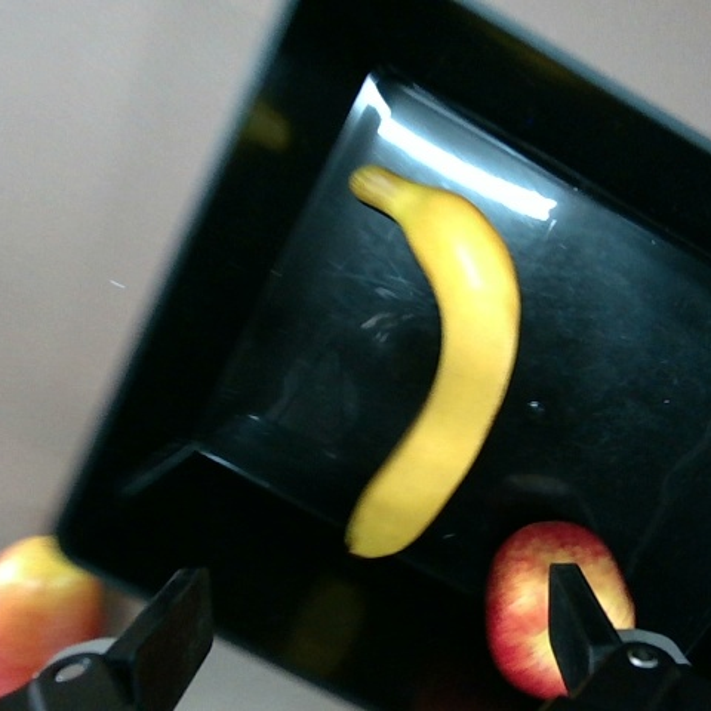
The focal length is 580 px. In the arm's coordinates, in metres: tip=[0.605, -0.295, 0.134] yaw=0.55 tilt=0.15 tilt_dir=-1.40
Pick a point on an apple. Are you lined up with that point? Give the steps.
Apple: pixel (533, 608)
Going straight down, the gripper lands at: (409, 445)
Error right in the picture: about 0.056 m
Error up in the picture: about -0.068 m
Picture right, in the arm's axes = (cos(yaw), sin(yaw)) = (cos(0.55), sin(0.55)) = (0.853, 0.523)
Picture up, in the arm's axes = (-sin(yaw), cos(yaw)) = (-0.523, 0.853)
Move = error right * picture right + error up * picture up = 0.056 * (0.853, 0.523) + (-0.068) * (-0.523, 0.853) = (0.083, -0.029) m
Goal = tip + move = (0.605, -0.295) + (0.083, -0.029) = (0.688, -0.324) m
Length of the move = sqrt(0.083^2 + (-0.029)^2) = 0.088 m
Lined up (within 0.02 m)? 0.088 >= 0.02, so no
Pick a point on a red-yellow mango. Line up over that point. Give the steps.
Red-yellow mango: pixel (24, 608)
Going straight down, the gripper lands at: (409, 445)
Error right in the picture: about -0.197 m
Error up in the picture: about -0.084 m
Picture right, in the arm's axes = (cos(yaw), sin(yaw)) = (cos(0.55), sin(0.55)) = (0.853, 0.523)
Picture up, in the arm's axes = (-sin(yaw), cos(yaw)) = (-0.523, 0.853)
Move = error right * picture right + error up * picture up = -0.197 * (0.853, 0.523) + (-0.084) * (-0.523, 0.853) = (-0.124, -0.175) m
Goal = tip + move = (0.605, -0.295) + (-0.124, -0.175) = (0.481, -0.470) m
Length of the move = sqrt((-0.124)^2 + (-0.175)^2) = 0.214 m
Lined up to begin with (within 0.02 m)? 0.214 >= 0.02, so no
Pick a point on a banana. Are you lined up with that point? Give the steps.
Banana: pixel (452, 356)
Going straight down, the gripper lands at: (409, 445)
Error right in the picture: about 0.021 m
Error up in the picture: about 0.041 m
Picture right, in the arm's axes = (cos(yaw), sin(yaw)) = (cos(0.55), sin(0.55)) = (0.853, 0.523)
Picture up, in the arm's axes = (-sin(yaw), cos(yaw)) = (-0.523, 0.853)
Move = error right * picture right + error up * picture up = 0.021 * (0.853, 0.523) + 0.041 * (-0.523, 0.853) = (-0.004, 0.046) m
Goal = tip + move = (0.605, -0.295) + (-0.004, 0.046) = (0.601, -0.249) m
Length of the move = sqrt((-0.004)^2 + 0.046^2) = 0.046 m
Lined up (within 0.02 m)? 0.046 >= 0.02, so no
